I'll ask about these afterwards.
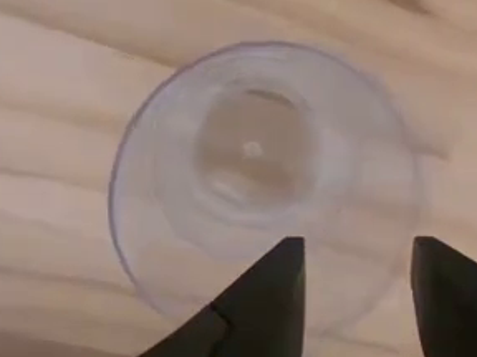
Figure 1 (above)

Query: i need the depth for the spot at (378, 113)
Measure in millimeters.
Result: 203 millimetres.
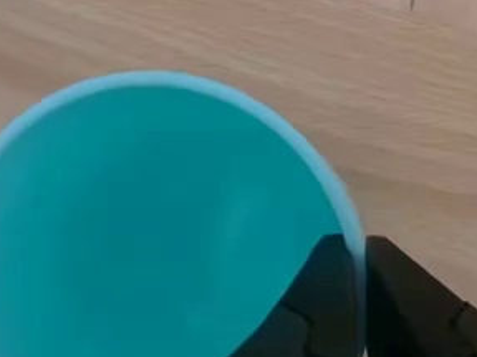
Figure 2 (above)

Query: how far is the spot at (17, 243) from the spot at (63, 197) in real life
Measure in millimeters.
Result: They're about 14 millimetres apart.
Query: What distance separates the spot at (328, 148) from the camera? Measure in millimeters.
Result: The camera is 203 millimetres from the spot at (328, 148).
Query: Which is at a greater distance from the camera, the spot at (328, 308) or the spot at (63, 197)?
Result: Farther: the spot at (63, 197)
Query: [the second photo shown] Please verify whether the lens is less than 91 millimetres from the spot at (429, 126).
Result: no
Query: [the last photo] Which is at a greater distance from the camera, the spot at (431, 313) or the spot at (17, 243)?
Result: The spot at (17, 243) is farther.
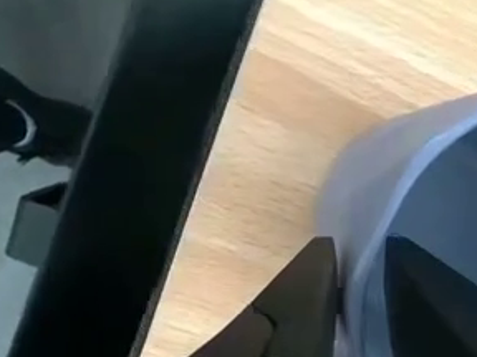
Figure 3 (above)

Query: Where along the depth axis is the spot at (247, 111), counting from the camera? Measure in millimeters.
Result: It's about 189 millimetres away.
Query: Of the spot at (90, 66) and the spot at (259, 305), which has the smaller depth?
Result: Should be the spot at (259, 305).
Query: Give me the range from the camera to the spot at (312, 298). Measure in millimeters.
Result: The depth is 75 millimetres.
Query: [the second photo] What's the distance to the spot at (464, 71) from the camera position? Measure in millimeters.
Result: Maybe 194 millimetres.
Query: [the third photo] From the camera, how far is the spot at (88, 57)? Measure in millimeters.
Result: It's about 1013 millimetres away.
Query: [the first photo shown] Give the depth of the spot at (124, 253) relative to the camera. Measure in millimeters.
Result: Around 217 millimetres.
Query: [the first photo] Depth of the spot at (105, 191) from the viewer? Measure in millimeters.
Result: 211 millimetres from the camera.
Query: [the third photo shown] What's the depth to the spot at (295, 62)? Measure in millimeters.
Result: About 186 millimetres.
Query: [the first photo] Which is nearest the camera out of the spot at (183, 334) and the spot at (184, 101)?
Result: The spot at (183, 334) is in front.
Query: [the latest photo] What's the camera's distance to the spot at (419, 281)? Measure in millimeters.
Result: Depth: 80 millimetres.
